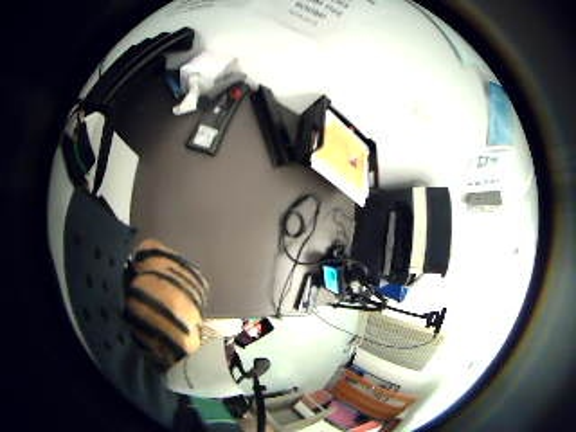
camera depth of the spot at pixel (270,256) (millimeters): 384
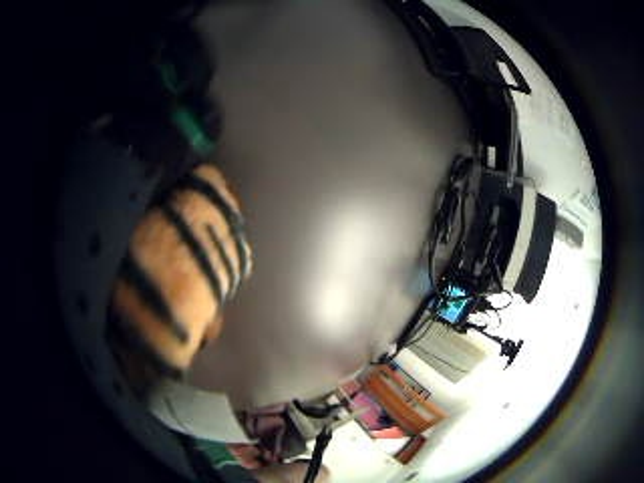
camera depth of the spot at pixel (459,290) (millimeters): 255
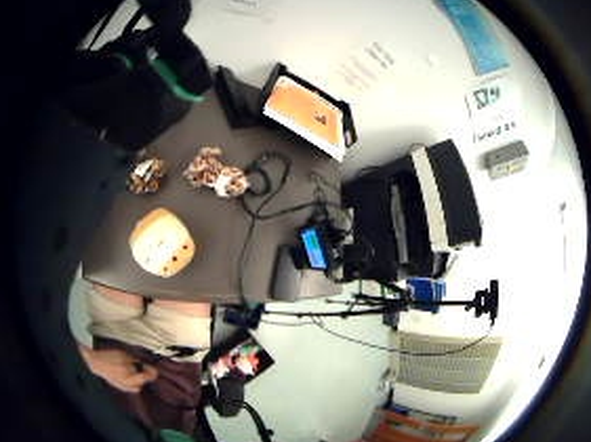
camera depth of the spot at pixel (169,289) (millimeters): 263
